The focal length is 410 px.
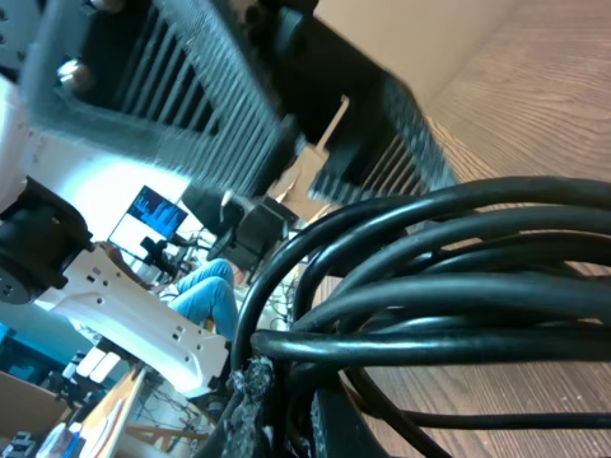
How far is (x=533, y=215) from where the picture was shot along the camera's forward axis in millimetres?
73

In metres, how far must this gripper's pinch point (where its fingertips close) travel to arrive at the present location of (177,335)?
0.397

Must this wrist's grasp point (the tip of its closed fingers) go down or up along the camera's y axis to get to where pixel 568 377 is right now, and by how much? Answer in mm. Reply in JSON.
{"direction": "down", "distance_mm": 80}

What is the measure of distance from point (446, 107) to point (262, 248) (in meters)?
2.946

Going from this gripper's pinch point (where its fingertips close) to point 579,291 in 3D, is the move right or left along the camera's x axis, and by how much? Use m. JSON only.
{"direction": "right", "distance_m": 0.038}

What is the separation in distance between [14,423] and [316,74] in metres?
3.151

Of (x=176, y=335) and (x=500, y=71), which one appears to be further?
(x=500, y=71)

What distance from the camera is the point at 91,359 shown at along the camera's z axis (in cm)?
204.0

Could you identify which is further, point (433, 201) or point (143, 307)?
point (143, 307)

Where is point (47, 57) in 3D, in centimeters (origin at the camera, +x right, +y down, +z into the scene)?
(-6.5, -4.3, 10.2)

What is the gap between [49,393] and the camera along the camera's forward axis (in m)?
2.575

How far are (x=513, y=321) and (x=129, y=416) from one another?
1.660 metres

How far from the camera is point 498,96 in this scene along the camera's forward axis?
0.675 meters

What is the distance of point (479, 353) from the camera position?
0.208ft

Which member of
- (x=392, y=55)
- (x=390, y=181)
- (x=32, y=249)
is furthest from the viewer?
(x=392, y=55)

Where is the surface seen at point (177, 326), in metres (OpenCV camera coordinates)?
(-0.143, 0.109, 0.461)

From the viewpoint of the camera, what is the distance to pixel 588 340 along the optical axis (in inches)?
2.40

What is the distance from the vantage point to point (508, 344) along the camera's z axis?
6.2cm

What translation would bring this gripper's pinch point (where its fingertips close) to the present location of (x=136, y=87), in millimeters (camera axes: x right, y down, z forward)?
(-40, -68, 3)

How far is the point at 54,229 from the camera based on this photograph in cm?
39.4

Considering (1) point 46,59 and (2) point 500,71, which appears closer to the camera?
(1) point 46,59

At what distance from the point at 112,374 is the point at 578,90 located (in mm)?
2204

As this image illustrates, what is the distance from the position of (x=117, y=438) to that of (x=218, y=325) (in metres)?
0.691

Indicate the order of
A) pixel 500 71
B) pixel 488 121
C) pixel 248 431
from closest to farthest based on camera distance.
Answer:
pixel 248 431, pixel 488 121, pixel 500 71

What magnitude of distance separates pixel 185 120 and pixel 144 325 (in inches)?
15.58

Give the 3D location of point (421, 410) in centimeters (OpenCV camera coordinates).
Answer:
(11.7, 18.3, 41.5)

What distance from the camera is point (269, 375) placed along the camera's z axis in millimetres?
79
